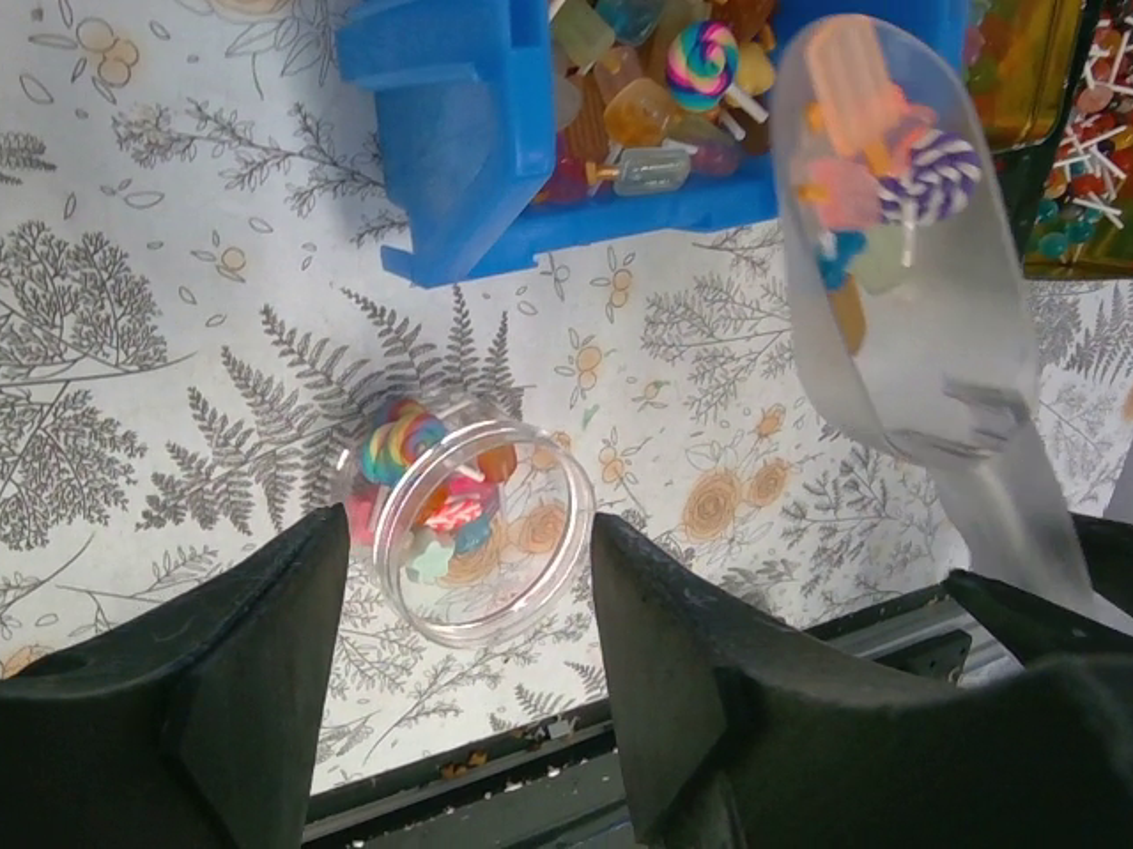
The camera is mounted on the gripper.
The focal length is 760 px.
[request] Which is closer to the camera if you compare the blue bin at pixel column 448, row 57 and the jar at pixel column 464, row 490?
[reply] blue bin
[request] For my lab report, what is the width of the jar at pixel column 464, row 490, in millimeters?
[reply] 87
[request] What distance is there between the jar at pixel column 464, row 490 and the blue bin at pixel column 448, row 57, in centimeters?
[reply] 16.6
